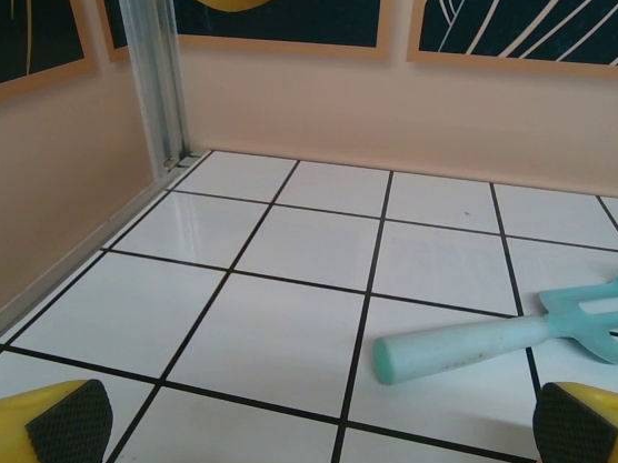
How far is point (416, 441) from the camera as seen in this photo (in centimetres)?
20.7

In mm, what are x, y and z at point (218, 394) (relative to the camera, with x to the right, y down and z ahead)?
(-47, 85, 228)

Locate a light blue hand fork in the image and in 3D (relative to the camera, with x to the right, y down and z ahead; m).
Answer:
(485, 345), at (0.096, 0.063, 0.237)

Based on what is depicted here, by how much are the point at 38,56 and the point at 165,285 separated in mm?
217

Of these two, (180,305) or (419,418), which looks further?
(180,305)

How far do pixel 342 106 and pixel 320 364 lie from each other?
31.4cm

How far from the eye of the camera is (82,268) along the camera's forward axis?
0.32 m

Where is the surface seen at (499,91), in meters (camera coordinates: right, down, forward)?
(0.188, -0.138, 0.431)

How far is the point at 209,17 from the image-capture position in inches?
18.26

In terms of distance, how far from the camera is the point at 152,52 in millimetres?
467

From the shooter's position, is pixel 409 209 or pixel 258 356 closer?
pixel 258 356

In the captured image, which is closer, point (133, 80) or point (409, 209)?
point (409, 209)

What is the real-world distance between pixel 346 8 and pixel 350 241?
23.8 cm

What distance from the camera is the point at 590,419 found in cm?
7.4

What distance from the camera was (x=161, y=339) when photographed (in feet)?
0.85

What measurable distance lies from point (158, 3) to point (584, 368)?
0.48 m

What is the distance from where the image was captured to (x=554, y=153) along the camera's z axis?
446 millimetres

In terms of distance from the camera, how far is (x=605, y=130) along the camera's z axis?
42.4 cm
